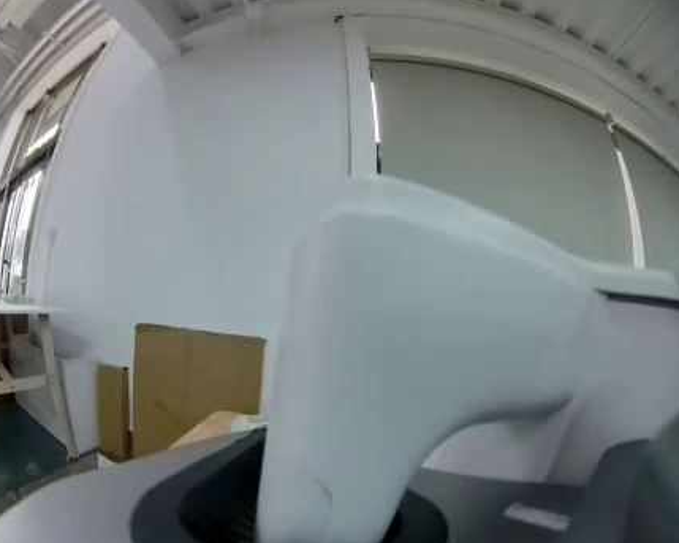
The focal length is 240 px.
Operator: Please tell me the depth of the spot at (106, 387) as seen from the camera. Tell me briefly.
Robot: The depth of the spot at (106, 387) is 69.7 cm.
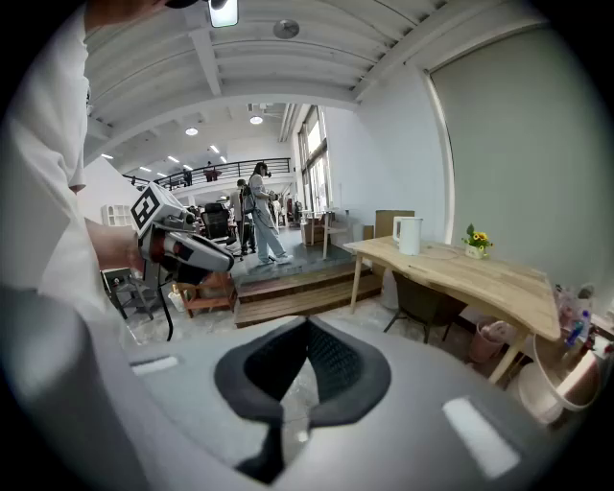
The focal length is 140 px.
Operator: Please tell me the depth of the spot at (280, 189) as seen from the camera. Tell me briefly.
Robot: The depth of the spot at (280, 189) is 664.0 cm.
